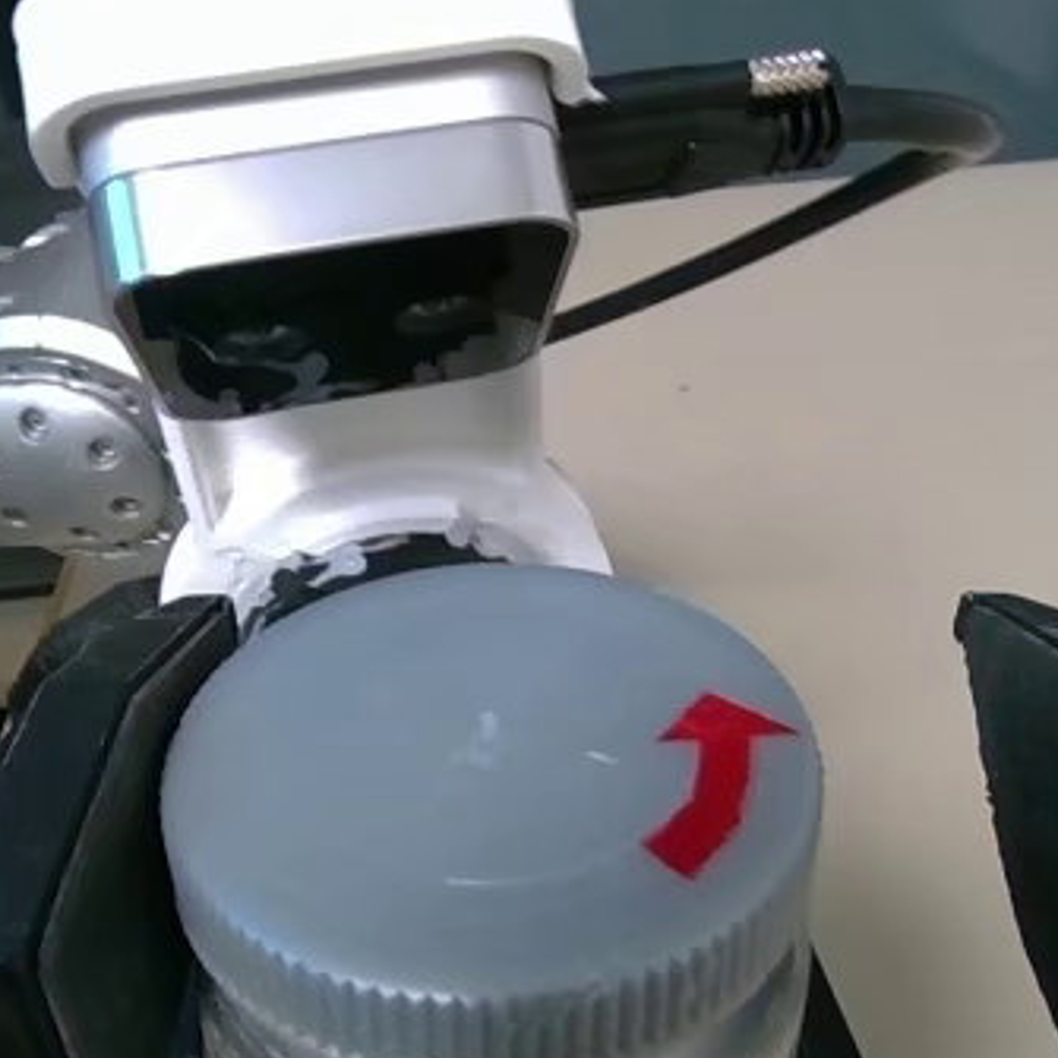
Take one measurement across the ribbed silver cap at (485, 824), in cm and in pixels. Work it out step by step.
Actual size ~ 4.6 cm
Opposite edges: (172, 864), (820, 783)
Apparent size = sqrt((820 - 172)**2 + (864 - 783)**2) = 653 px
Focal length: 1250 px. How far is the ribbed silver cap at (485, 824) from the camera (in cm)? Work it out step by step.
Distance = focal length * actual size / apparent size = 1250 * 4.6 / 653 = 8.8 cm
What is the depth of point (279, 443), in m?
0.146
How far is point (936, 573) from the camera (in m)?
0.387
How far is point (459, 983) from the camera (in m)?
0.076
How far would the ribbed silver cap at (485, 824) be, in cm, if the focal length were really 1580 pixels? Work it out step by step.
Distance = focal length * actual size / apparent size = 1580 * 4.6 / 653 = 11.1 cm
